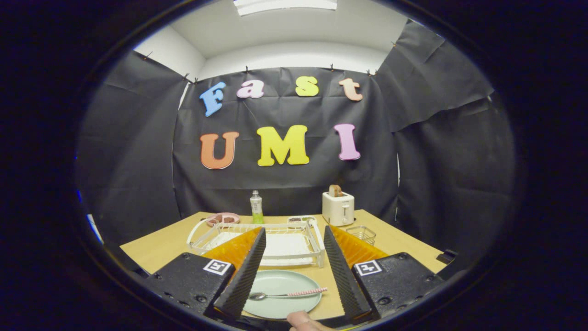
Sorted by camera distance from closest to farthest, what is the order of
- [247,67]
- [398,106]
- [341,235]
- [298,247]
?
[341,235], [298,247], [398,106], [247,67]

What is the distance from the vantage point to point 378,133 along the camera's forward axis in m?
0.992

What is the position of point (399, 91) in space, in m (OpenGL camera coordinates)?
(0.764, 0.667, -0.751)

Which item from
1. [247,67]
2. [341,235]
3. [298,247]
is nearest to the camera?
[341,235]

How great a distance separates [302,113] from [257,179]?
0.615 meters

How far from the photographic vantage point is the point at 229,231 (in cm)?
57.5

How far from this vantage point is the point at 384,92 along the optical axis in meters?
0.950

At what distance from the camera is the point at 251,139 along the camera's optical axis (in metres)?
0.965

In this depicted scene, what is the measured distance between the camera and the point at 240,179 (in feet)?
3.085

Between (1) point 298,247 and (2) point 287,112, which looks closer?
(1) point 298,247

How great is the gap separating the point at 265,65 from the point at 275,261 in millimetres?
1603

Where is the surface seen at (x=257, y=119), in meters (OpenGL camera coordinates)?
(-0.290, 0.408, -0.976)

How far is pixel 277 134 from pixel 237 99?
482 mm

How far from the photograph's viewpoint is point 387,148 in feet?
3.206

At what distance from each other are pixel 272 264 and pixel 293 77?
1375 millimetres

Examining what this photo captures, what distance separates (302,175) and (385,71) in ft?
4.100

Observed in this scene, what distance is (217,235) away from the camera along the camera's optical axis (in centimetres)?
51.8

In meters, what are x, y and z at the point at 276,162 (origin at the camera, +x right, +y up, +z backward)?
(-0.140, 0.050, -0.968)

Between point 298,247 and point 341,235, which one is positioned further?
point 298,247

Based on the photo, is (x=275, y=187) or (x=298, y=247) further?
(x=275, y=187)

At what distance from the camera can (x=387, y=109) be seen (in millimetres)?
983

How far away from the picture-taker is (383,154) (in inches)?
38.40

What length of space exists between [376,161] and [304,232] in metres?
0.774
